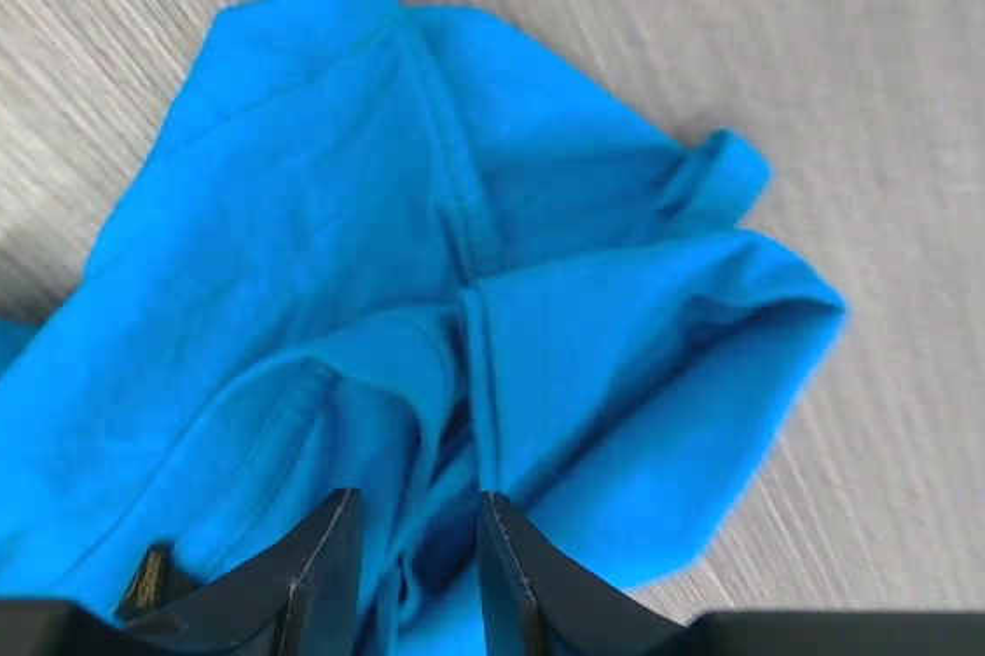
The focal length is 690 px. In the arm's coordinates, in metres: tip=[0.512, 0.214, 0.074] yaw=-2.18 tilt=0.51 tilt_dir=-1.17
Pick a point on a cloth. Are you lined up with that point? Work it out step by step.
Cloth: at (400, 266)
Going straight down, the gripper lands at: (415, 500)
Error right in the image ≈ 0.004 m
Error up in the image ≈ 0.045 m
Image right, in the arm's axes = (cos(yaw), sin(yaw)) = (cos(-2.18), sin(-2.18)) = (-0.572, -0.820)
Image up, in the arm's axes = (-sin(yaw), cos(yaw)) = (0.820, -0.572)
Move = error right × image right + error up × image up = 0.004 × (-0.572, -0.820) + 0.045 × (0.820, -0.572) = (0.035, -0.029) m
Goal = tip + move = (0.512, 0.214) + (0.035, -0.029) = (0.547, 0.185) m
Length of the move = √(0.035² + (-0.029)²) = 0.045 m
Lined up (within 0.02 m)? 0.045 ≥ 0.02, so no
